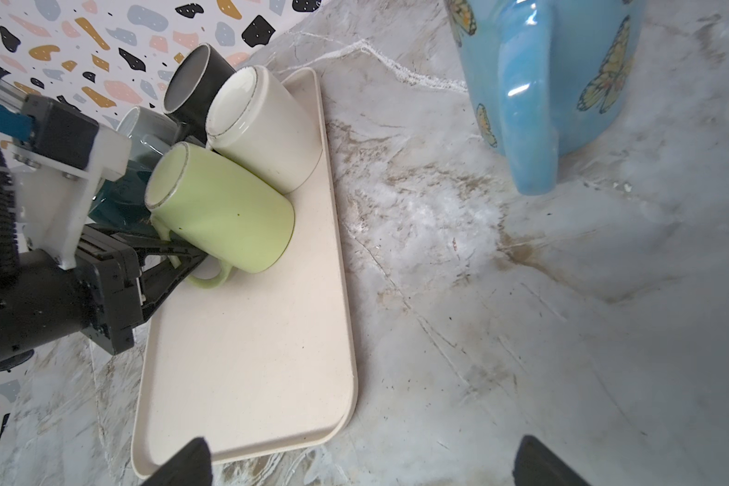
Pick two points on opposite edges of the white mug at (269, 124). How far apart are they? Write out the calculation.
Real size ≈ 7.5 cm
Edge pixels: (243, 166), (289, 93)
Size in the image = √((289 - 243)² + (166 - 93)²) = 86 px
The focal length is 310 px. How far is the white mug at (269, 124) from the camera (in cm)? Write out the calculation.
Distance from the camera = focal length × real size / size in the image = 310 × 7.5 / 86 = 27.0 cm
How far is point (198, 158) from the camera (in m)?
0.247
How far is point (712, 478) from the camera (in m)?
0.129
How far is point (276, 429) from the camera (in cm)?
24.7
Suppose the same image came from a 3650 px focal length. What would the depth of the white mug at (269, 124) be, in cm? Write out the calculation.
Distance from the camera = focal length × real size / size in the image = 3650 × 7.5 / 86 = 318.3 cm
